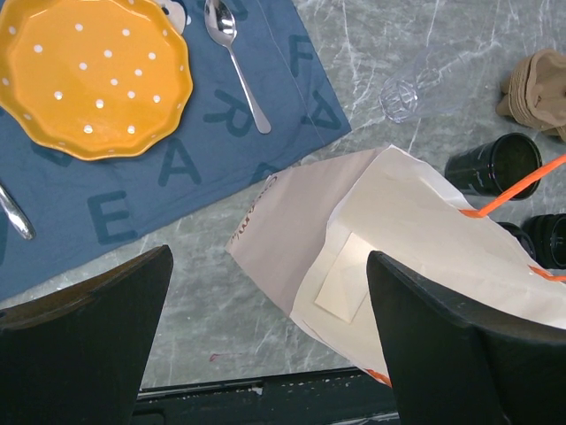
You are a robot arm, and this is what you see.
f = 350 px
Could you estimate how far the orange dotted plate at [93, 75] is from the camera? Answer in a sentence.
Seen from the camera, the orange dotted plate at [93, 75] lies at a depth of 377 millimetres.
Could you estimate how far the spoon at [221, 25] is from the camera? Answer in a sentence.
Seen from the camera, the spoon at [221, 25] lies at a depth of 410 millimetres.
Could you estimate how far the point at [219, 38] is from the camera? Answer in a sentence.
Seen from the camera, the point at [219, 38] lies at a depth of 418 millimetres.
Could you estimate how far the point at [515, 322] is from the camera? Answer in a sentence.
Seen from the camera, the point at [515, 322] lies at a depth of 75 millimetres.
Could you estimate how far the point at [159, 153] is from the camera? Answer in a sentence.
Seen from the camera, the point at [159, 153] lies at a depth of 406 millimetres.
